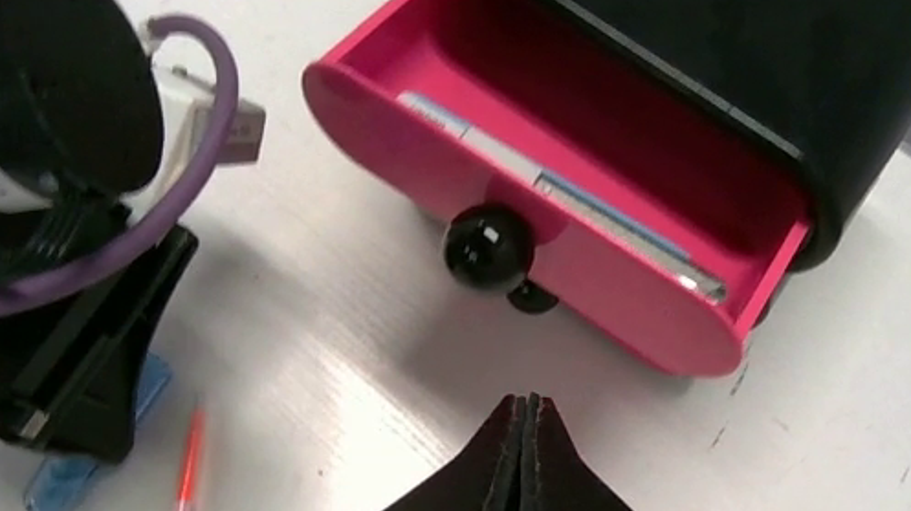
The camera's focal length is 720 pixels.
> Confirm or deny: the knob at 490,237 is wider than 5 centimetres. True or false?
False.
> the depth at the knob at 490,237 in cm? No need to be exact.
~23 centimetres.
